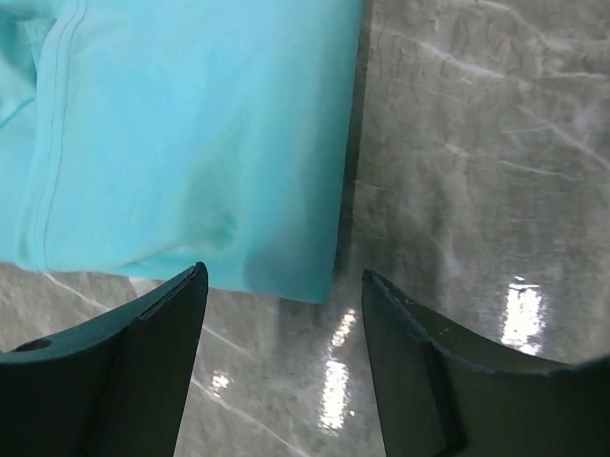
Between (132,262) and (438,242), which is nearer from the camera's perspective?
(438,242)

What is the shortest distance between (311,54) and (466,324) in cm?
13.9

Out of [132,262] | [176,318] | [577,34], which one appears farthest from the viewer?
[132,262]

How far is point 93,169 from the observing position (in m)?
0.21

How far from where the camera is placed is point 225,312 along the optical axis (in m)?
0.21

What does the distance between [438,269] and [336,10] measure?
12.8cm

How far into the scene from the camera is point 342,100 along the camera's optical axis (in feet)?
0.59

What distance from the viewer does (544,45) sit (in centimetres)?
16.9

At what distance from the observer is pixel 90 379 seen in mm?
67

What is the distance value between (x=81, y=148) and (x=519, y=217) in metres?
0.22

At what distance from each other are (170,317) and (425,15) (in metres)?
0.17

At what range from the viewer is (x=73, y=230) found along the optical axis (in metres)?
0.21

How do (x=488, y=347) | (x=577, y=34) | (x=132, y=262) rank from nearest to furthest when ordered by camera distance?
(x=488, y=347), (x=577, y=34), (x=132, y=262)

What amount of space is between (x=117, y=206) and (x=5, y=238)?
0.08 metres

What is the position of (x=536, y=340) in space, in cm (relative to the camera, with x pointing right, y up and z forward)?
(9.6, -4.7, 16.4)

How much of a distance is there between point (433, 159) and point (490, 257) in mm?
50

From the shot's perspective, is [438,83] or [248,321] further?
[248,321]

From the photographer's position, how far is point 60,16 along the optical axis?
222 millimetres

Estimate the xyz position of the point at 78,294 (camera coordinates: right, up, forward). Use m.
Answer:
(-0.139, -0.041, 0.237)

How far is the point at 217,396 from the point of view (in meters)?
0.20

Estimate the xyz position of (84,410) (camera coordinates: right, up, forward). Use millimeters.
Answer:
(-37, -31, 65)

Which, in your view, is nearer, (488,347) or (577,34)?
(488,347)

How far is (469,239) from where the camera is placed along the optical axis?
17.4 cm
